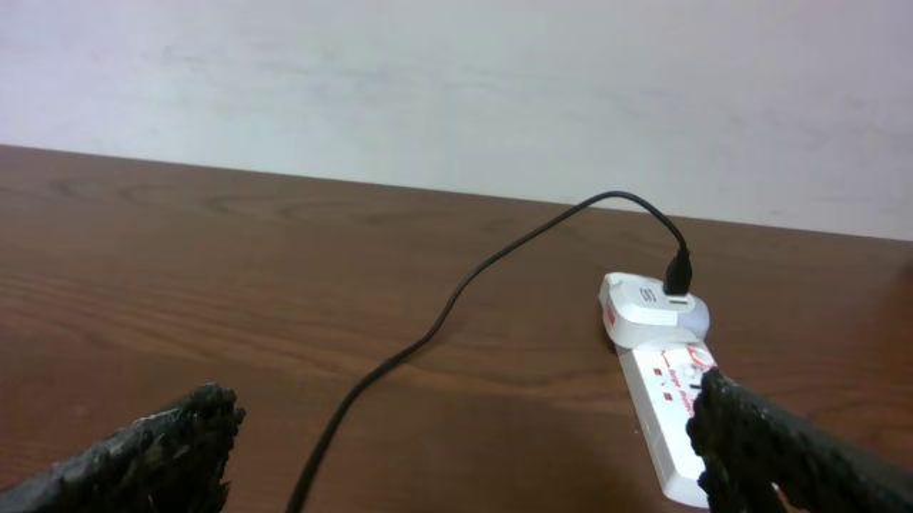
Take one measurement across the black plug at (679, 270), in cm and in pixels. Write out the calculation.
Real size ~ 3.5 cm
Edges: (674, 296), (684, 248)
Size in the image = sqrt((684 - 674)**2 + (296 - 248)**2) = 49 px
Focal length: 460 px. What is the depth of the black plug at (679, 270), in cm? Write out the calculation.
Depth = focal length * real size / size in the image = 460 * 3.5 / 49 = 32.9 cm
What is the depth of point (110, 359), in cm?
33.2
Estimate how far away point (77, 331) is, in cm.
35.5
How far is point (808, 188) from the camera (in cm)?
58.5
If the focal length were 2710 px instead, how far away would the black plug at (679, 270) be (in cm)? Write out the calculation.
Depth = focal length * real size / size in the image = 2710 * 3.5 / 49 = 193.6 cm
